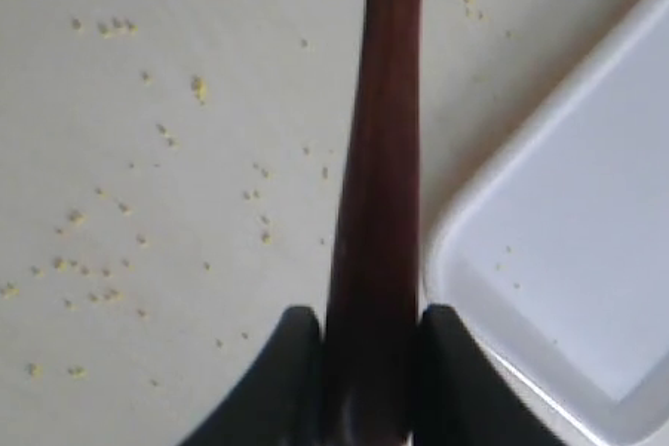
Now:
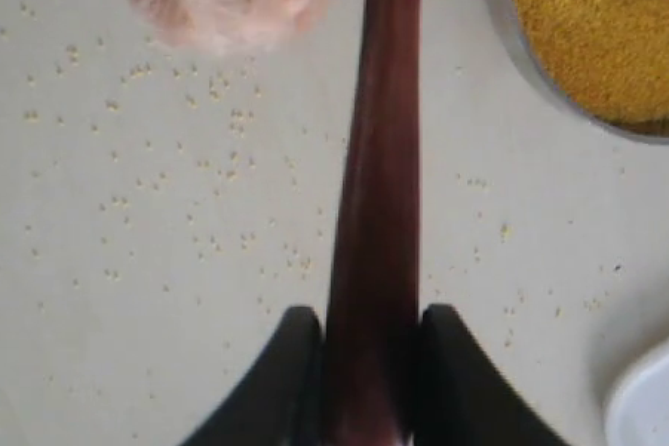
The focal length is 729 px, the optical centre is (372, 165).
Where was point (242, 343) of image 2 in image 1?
out of view
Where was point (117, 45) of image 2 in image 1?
out of view
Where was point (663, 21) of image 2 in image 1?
out of view
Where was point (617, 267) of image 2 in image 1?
hidden
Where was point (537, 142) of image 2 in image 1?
out of view
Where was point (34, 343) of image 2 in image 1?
out of view
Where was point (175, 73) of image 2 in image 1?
out of view
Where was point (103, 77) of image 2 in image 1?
out of view
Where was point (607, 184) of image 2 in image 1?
out of view
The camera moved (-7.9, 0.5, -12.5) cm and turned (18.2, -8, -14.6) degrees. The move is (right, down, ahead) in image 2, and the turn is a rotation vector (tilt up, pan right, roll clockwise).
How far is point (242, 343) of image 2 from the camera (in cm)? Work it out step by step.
Match in image 1: out of view, so can't triangulate
Depth ≈ 30.6 cm
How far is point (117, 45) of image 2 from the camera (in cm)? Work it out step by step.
Match in image 1: out of view, so can't triangulate
Depth ≈ 27.1 cm
